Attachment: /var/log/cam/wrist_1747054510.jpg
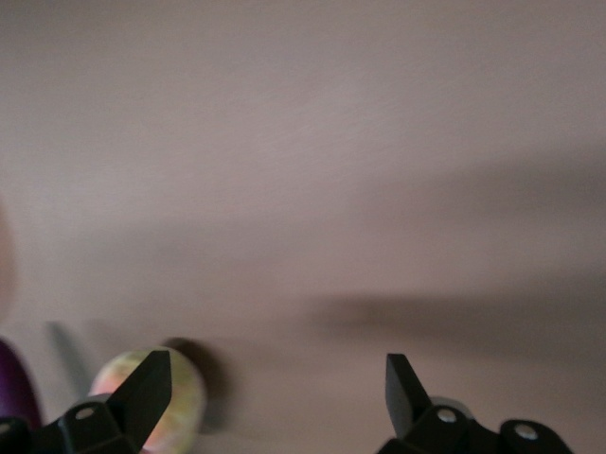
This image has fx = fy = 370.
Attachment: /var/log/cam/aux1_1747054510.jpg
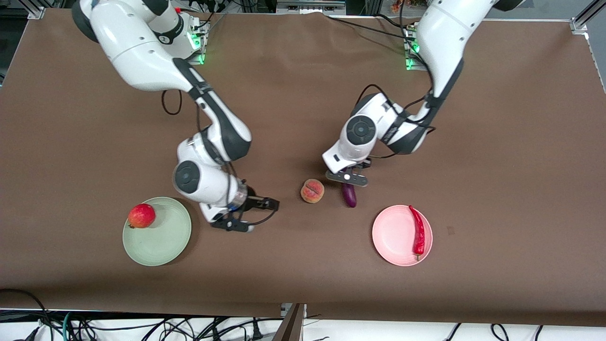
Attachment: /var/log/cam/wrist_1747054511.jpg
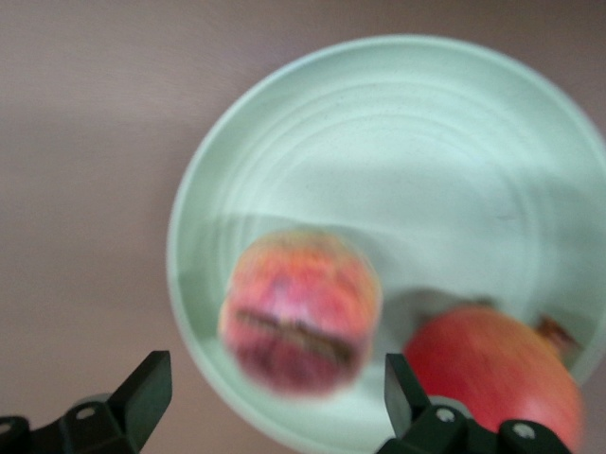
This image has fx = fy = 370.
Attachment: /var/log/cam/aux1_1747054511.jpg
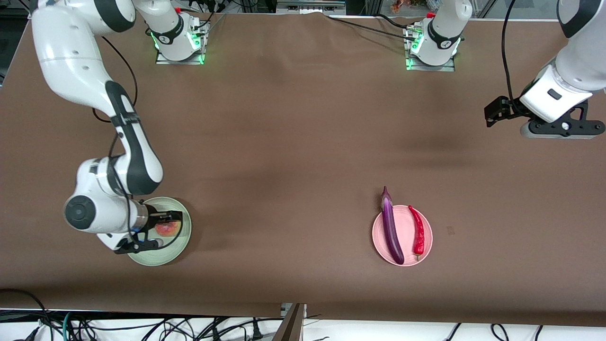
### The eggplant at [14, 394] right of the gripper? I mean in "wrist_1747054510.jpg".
no

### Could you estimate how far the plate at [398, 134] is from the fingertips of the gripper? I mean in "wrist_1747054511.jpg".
roughly 5 inches

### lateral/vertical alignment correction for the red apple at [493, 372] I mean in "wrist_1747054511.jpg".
4 inches right, 0 inches down

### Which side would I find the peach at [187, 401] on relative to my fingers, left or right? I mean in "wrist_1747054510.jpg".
left

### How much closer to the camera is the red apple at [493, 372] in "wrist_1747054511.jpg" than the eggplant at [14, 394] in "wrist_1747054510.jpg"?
5 inches

